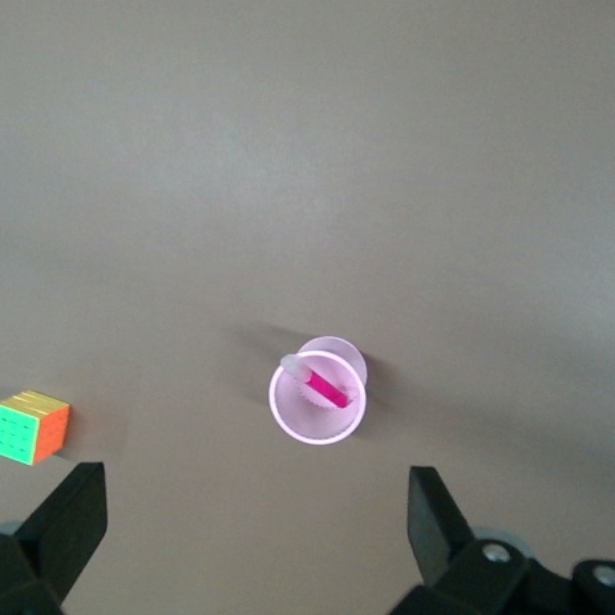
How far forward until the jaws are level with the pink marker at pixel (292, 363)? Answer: approx. 29.9 centimeters
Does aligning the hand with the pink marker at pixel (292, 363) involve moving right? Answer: yes
